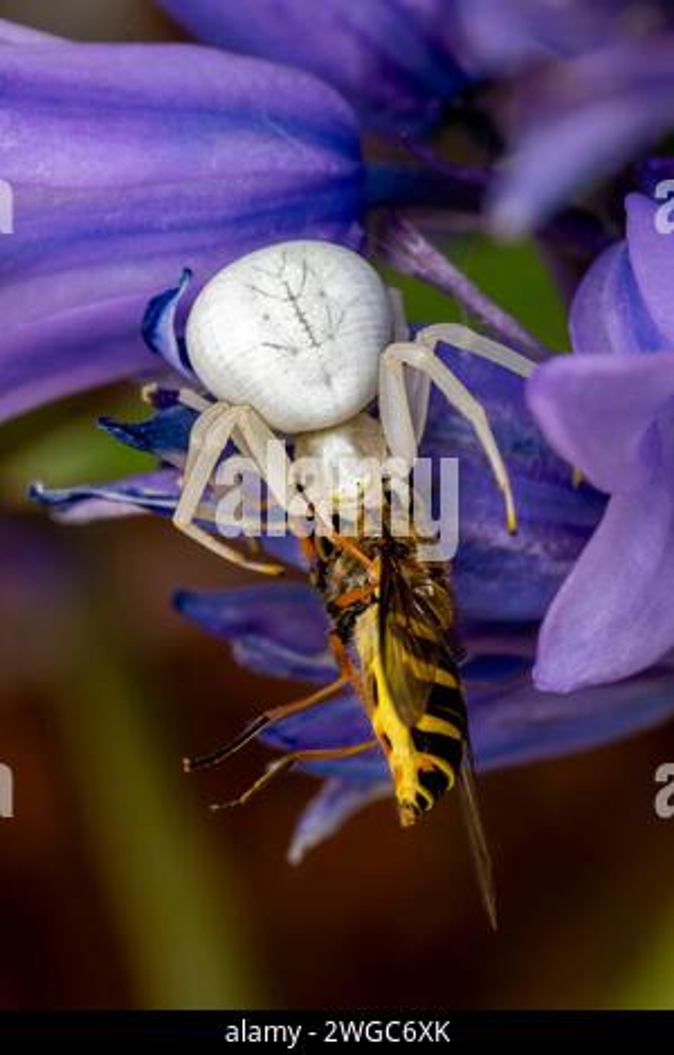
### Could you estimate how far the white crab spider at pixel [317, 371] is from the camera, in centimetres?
Approximately 11 cm

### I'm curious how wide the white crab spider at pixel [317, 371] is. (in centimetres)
Approximately 1 cm

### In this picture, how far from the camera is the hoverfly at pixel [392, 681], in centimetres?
Approximately 11 cm

